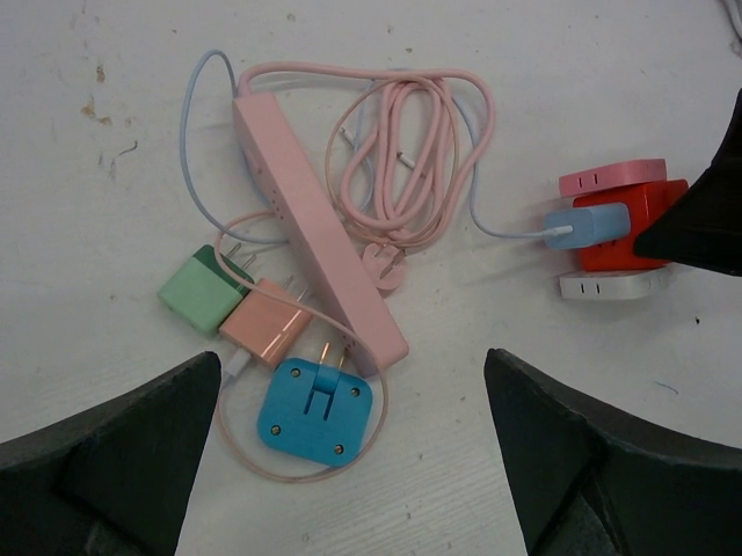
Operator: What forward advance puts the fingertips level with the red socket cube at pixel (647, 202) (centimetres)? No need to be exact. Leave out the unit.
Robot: 16
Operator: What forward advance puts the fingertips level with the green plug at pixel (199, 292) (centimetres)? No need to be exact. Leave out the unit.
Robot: 10
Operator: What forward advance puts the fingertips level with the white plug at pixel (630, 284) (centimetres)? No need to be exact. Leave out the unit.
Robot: 12
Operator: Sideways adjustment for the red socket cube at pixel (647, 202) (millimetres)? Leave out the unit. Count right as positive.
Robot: 193
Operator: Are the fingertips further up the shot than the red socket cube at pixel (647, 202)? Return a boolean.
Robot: false
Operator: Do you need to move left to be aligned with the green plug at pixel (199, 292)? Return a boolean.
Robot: true
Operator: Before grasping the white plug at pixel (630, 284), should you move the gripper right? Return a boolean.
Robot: true
